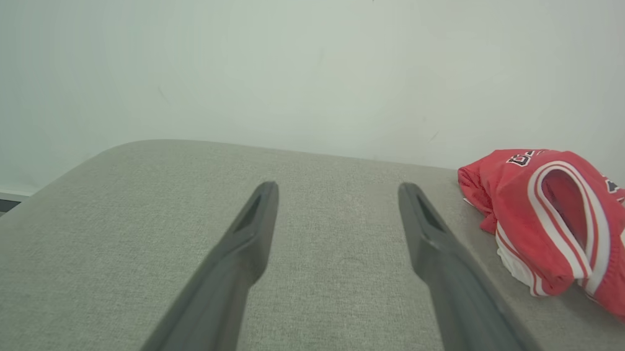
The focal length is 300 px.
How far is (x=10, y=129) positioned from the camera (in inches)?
26.70

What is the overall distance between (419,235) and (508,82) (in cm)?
65.8

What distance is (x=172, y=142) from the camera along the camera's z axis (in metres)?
0.509

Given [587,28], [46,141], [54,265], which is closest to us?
[54,265]

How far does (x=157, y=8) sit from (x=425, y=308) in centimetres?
65.0

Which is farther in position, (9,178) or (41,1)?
(9,178)

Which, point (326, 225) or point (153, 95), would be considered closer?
point (326, 225)

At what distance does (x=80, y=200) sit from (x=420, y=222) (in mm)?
378

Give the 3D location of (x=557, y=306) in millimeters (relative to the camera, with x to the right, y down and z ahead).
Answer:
(214, 115, 240)

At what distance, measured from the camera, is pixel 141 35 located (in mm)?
580

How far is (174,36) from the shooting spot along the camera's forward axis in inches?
22.79

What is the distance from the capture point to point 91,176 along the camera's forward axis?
1.252 feet

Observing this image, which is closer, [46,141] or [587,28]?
[587,28]

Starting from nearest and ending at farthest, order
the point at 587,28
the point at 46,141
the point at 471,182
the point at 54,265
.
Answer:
1. the point at 54,265
2. the point at 471,182
3. the point at 587,28
4. the point at 46,141

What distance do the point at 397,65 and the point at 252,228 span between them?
1.898 feet

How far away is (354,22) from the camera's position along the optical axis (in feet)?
1.819

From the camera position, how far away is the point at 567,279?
21.2 centimetres

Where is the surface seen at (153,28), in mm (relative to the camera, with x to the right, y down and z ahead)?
(-301, -279, 574)

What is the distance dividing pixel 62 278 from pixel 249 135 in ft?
1.503

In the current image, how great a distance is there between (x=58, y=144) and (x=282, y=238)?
0.697m

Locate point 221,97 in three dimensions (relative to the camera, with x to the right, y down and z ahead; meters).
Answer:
(-0.187, -0.161, 0.625)

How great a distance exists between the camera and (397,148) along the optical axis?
657 mm

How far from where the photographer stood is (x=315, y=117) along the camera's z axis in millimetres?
635
